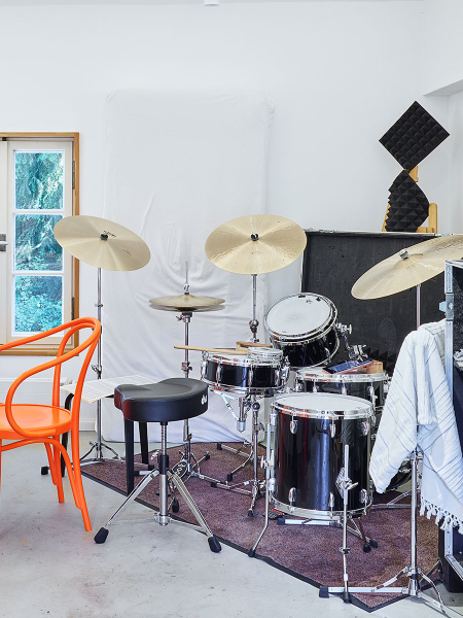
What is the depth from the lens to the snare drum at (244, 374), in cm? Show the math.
Opposite edges: (201, 369), (285, 375)
True span across the line of sight: about 38.4 cm
Span in the image = sqrt((285 - 201)^2 + (375 - 369)^2) = 84 px
Focal length: about 830 px
Distance = focal length * true span / span in the image = 830 * 38.4 / 84 = 379.4 cm
